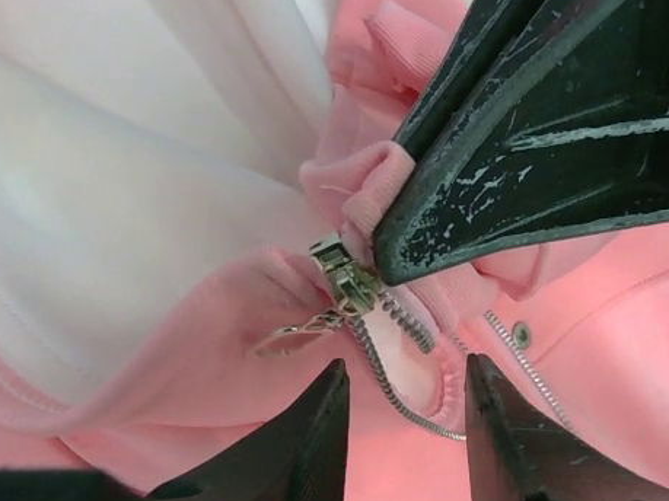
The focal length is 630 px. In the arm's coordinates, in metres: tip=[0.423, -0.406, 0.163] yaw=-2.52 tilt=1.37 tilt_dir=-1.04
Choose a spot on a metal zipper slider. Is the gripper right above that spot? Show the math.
Metal zipper slider: pixel (356, 287)
Going straight down, the gripper lands at: (278, 470)
Offset right in the picture: about -0.020 m (measured in the arm's xy plane; from this camera angle, the point appears right of the landing spot)
Offset up in the picture: about 0.010 m
Picture right, in the arm's axes = (cos(yaw), sin(yaw)) = (cos(-2.52), sin(-2.52)) = (-0.813, -0.582)
Picture up, in the arm's axes = (-sin(yaw), cos(yaw)) = (0.582, -0.813)
Move = offset right * picture right + offset up * picture up = -0.020 * (-0.813, -0.582) + 0.010 * (0.582, -0.813) = (0.022, 0.004) m
Goal = tip + move = (0.423, -0.406) + (0.022, 0.004) = (0.445, -0.402) m
Distance to move = sqrt(0.022^2 + 0.004^2) = 0.022 m
Lined up (within 0.02 m)? 0.022 >= 0.02, so no
